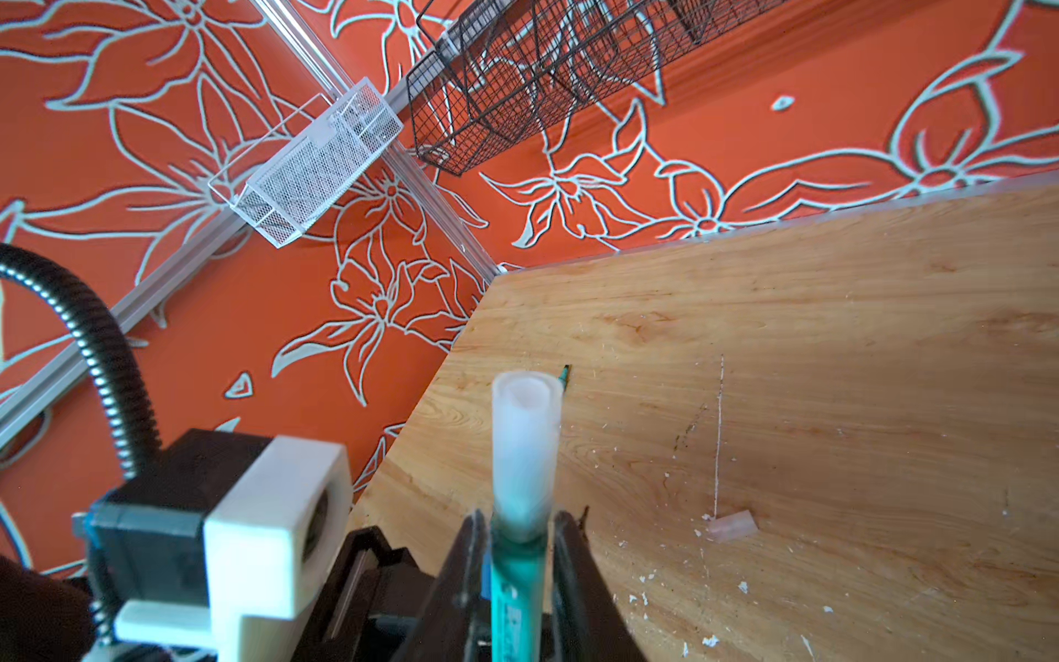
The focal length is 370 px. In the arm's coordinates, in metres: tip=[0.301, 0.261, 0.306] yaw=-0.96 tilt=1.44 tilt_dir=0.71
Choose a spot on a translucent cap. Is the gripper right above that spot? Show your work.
Translucent cap: pixel (524, 447)
Where the gripper would land: (512, 532)
Offset right in the picture ≈ 0.020 m
Offset up in the picture ≈ 0.002 m
Picture right, in the arm's axes = (cos(yaw), sin(yaw)) = (cos(-0.96), sin(-0.96)) = (0.574, -0.819)
Picture up, in the arm's axes = (-sin(yaw), cos(yaw)) = (0.819, 0.574)
Move = offset right · picture right + offset up · picture up = 0.020 · (0.574, -0.819) + 0.002 · (0.819, 0.574) = (0.013, -0.015) m
New position = tip + move = (0.301, 0.261) + (0.013, -0.015) = (0.314, 0.246) m
Distance to move = √(0.013² + (-0.015)²) = 0.01985 m
Lined up (within 0.02 m)? 0.01985 < 0.02, so yes
